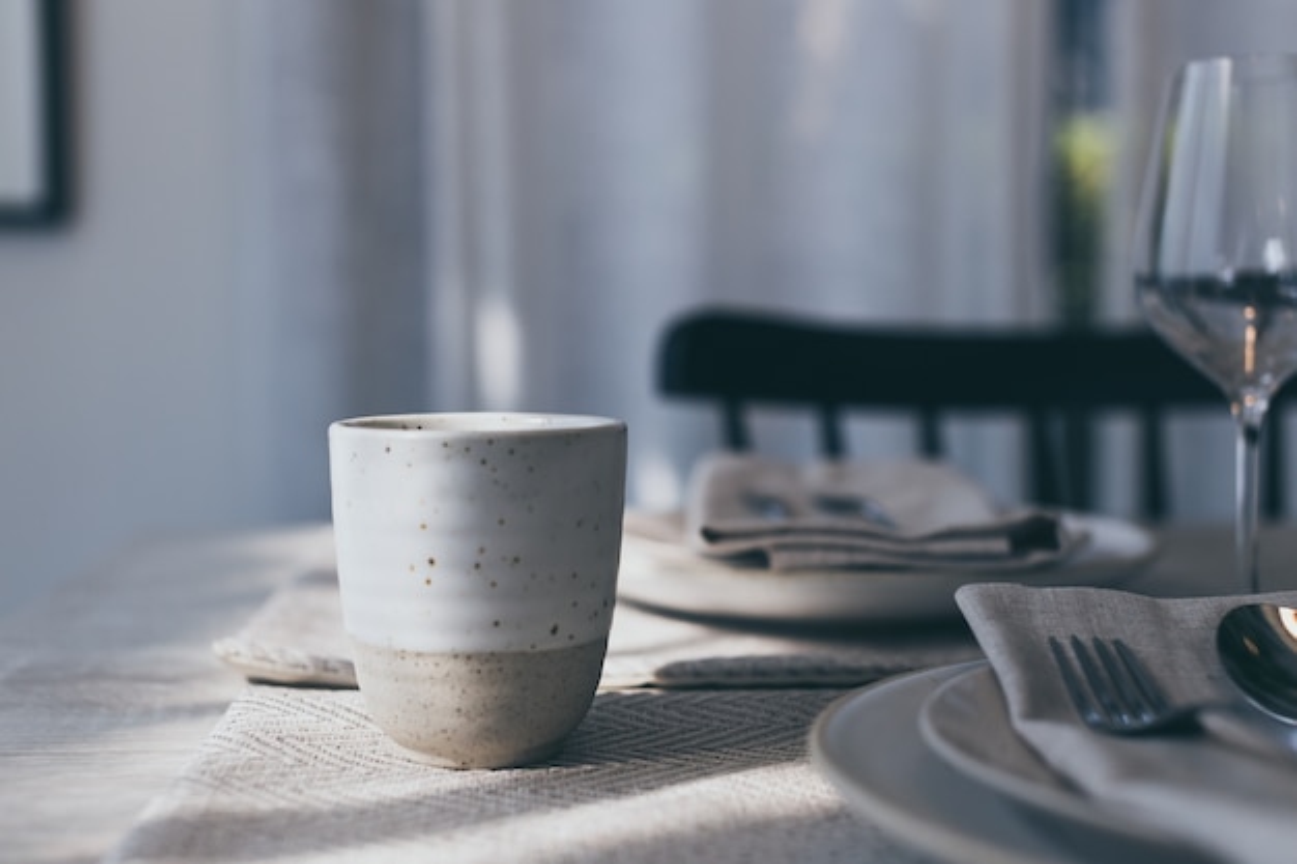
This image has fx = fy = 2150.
Q1. Set the gripper width for the fork: how wide is it, in meters? Round it. Tell me briefly.
A1. Somewhere near 0.03 meters.

Q2. How wide is the ceramic cup, for grasping purposes, in meters? Round it. Tell me briefly.
A2. Roughly 0.09 meters.

Q3. what length is the white plate located at (850, 589)
Answer in meters. Round it. Tell me briefly.
A3. 0.22 meters end to end.

Q4. which one closer to camera, the chair backrest or the ceramic cup? Tell me briefly.
A4. The ceramic cup is the nearer one.

Q5. Can u tell how long the gray napkin located at (865, 516) is
Answer in meters. Round it. Tell me briefly.
A5. Approximately 0.18 meters.

